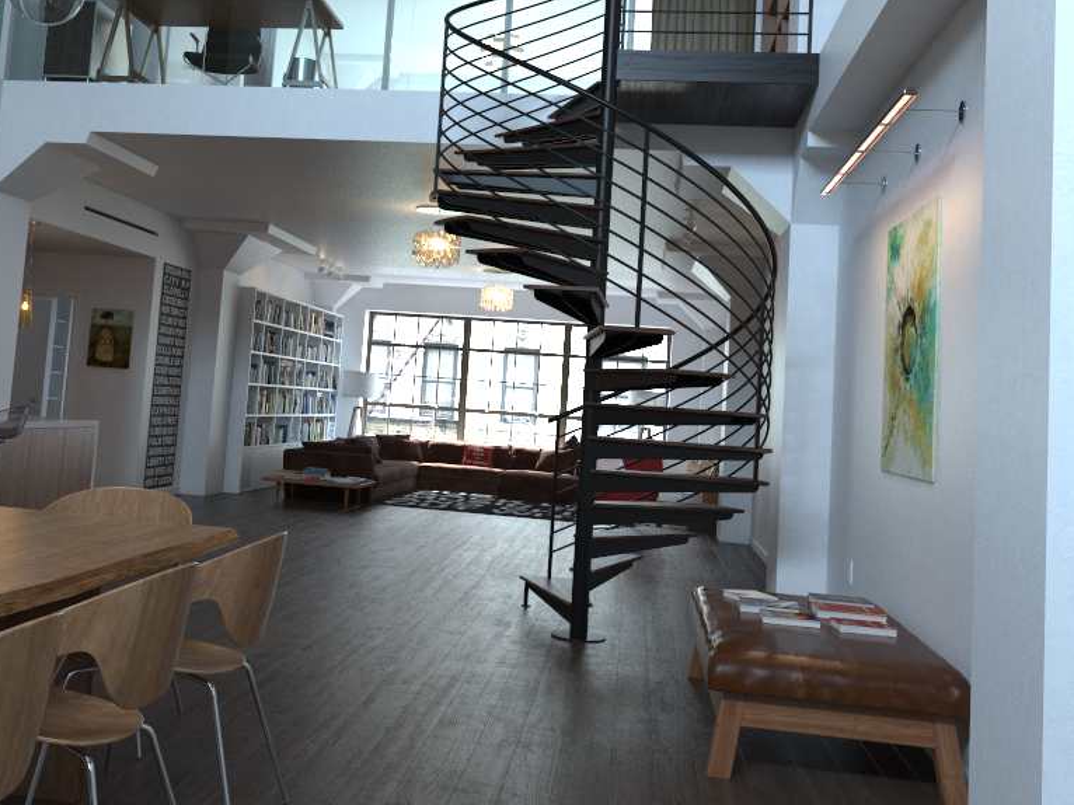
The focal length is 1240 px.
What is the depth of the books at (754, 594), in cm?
567.9
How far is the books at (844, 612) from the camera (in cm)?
533.8
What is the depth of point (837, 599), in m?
5.624
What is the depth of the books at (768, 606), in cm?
535.8
